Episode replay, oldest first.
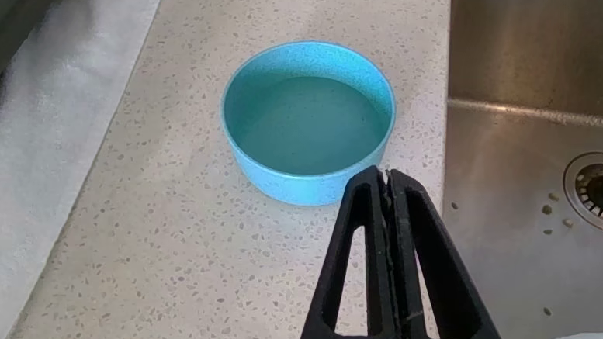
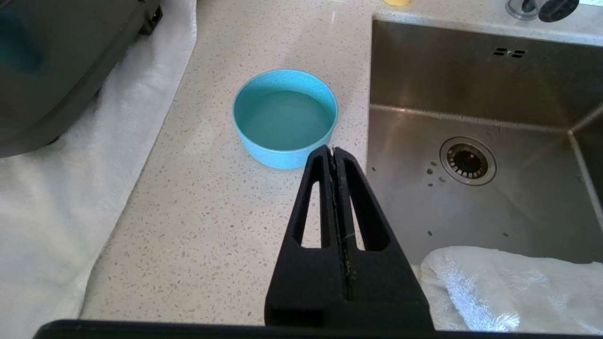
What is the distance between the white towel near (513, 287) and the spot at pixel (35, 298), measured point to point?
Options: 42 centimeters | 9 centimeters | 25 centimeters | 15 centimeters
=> 42 centimeters
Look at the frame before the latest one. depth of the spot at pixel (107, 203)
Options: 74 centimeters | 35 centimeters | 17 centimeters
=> 35 centimeters
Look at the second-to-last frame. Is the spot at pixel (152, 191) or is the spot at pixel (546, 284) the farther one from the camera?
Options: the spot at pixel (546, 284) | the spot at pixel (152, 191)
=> the spot at pixel (546, 284)
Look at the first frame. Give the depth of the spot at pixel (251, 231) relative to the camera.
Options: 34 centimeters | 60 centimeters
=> 34 centimeters
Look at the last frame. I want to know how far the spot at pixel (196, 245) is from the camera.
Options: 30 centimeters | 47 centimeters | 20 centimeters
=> 30 centimeters
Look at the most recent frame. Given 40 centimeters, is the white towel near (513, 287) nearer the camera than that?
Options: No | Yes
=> Yes
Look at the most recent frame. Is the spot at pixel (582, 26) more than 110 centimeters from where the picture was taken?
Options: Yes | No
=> No
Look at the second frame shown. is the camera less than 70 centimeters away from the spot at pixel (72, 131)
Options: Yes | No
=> Yes
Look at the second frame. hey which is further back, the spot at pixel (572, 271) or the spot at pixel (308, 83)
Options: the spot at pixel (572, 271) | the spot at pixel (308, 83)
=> the spot at pixel (308, 83)
